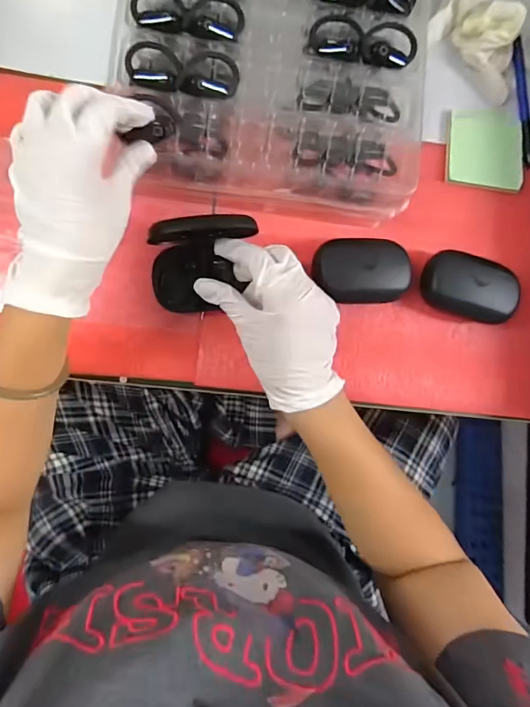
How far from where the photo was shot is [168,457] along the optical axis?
577mm

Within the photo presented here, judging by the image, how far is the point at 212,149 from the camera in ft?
1.158

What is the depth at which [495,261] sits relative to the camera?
1.405 feet

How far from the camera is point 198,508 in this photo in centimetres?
51.4

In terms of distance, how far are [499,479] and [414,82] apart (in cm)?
109.0

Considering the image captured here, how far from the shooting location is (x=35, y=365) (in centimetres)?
30.2

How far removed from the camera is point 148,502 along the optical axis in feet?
1.623

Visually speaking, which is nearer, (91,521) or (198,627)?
(198,627)

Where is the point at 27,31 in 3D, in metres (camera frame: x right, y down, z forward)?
(-0.225, -0.306, 0.378)

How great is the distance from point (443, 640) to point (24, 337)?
35.4 cm

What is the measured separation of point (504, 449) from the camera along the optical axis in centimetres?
122.7

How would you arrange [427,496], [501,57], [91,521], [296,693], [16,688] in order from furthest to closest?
1. [427,496]
2. [91,521]
3. [501,57]
4. [296,693]
5. [16,688]

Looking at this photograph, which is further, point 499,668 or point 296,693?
point 499,668

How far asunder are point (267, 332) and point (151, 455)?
0.298m

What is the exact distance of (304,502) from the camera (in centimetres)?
55.3

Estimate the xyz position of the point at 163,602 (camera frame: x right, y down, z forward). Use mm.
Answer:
(-64, 151, 300)

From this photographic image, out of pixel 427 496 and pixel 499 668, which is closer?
pixel 499 668

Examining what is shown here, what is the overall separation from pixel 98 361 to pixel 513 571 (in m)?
1.194

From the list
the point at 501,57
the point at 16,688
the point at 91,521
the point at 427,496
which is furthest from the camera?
the point at 427,496

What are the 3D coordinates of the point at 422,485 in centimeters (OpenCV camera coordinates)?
(19.8, 16.1, 61.5)

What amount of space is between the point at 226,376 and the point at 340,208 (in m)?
0.183

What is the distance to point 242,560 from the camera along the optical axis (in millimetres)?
374

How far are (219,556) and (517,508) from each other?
1.039 meters
